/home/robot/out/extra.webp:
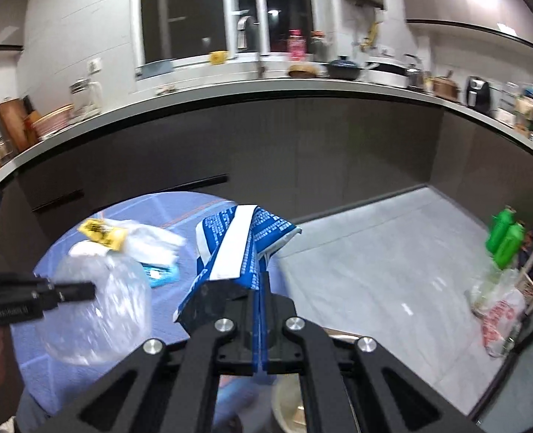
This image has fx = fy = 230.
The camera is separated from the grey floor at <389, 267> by 102.7 cm.
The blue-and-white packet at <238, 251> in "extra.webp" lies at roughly 11.6 cm from the camera.
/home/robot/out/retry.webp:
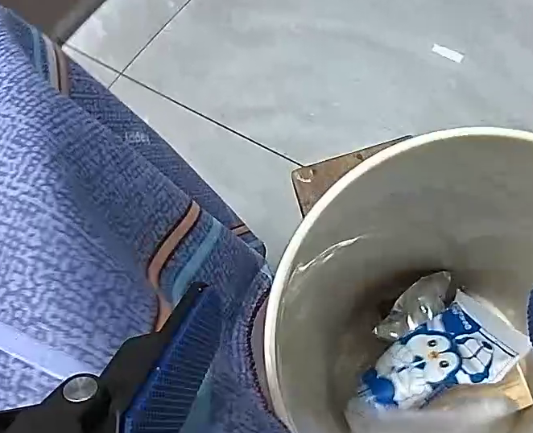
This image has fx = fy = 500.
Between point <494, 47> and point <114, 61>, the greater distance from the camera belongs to point <114, 61>.
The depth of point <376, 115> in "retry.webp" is 78.1 cm.
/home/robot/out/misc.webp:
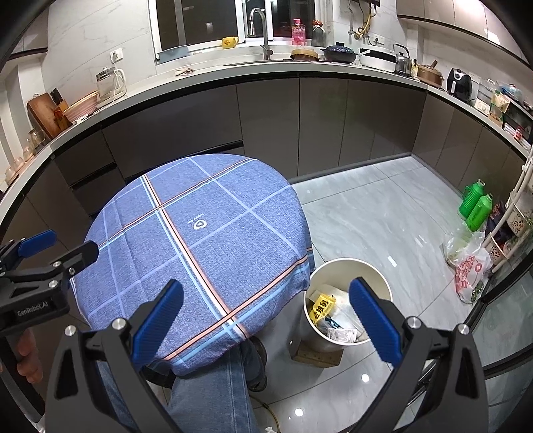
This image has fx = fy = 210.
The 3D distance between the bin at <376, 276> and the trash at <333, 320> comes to 16.1 cm.
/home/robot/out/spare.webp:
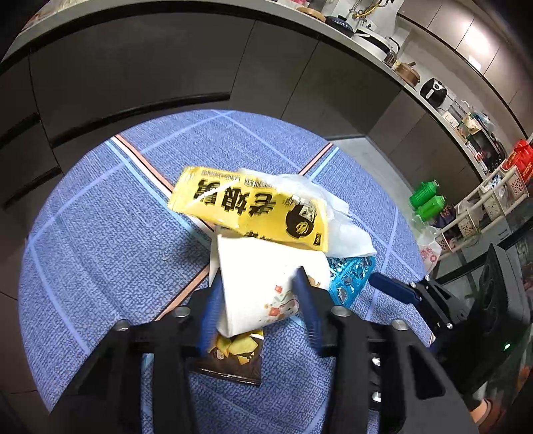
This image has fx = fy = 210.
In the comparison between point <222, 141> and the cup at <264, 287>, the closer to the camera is the cup at <264, 287>.
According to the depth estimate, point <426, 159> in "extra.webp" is 149.4 cm from the camera.
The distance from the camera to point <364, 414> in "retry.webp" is 29.7 cm.
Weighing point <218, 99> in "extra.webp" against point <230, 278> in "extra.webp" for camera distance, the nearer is point <230, 278> in "extra.webp".
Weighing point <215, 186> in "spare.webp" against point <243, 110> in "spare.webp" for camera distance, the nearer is point <215, 186> in "spare.webp".
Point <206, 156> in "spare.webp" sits 23.5 cm from the camera.
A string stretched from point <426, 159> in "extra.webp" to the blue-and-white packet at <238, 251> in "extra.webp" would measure 196.3 cm.
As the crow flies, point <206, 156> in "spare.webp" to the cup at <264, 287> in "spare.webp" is 18.3 cm.
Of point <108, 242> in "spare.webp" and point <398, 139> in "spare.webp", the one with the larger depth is point <398, 139> in "spare.webp".
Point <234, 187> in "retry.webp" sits 78.0 cm from the camera.
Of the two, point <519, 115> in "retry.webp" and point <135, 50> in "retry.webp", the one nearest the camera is point <519, 115> in "retry.webp".
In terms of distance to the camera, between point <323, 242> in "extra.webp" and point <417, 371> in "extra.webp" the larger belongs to point <323, 242> in "extra.webp".
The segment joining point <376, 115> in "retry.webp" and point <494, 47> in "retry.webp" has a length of 27.2 cm.
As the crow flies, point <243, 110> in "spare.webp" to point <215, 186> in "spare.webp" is 80.5 cm.
